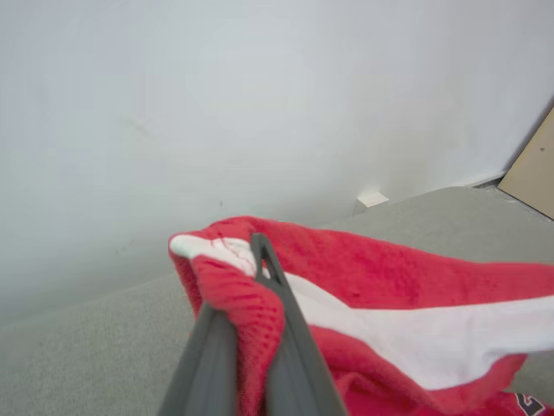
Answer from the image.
the pale wall @ (160, 115) distance from lens (centimetres): 41.3
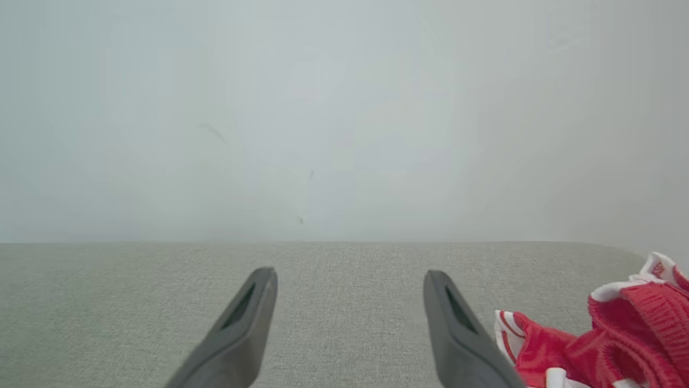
the garment @ (681, 363) distance from lens (centimetres): 15.5
